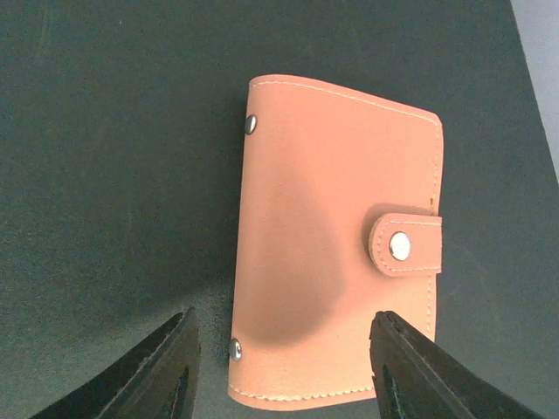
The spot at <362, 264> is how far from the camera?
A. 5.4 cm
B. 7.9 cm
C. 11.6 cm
C. 11.6 cm

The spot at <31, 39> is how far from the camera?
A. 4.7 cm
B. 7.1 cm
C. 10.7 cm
C. 10.7 cm

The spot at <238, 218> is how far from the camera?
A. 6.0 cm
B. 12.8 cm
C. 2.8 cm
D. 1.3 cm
B. 12.8 cm

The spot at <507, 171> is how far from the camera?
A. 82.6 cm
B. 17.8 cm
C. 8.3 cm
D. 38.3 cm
B. 17.8 cm

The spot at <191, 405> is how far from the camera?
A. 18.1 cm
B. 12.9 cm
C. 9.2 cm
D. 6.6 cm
C. 9.2 cm

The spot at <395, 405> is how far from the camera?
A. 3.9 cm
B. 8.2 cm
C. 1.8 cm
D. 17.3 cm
B. 8.2 cm

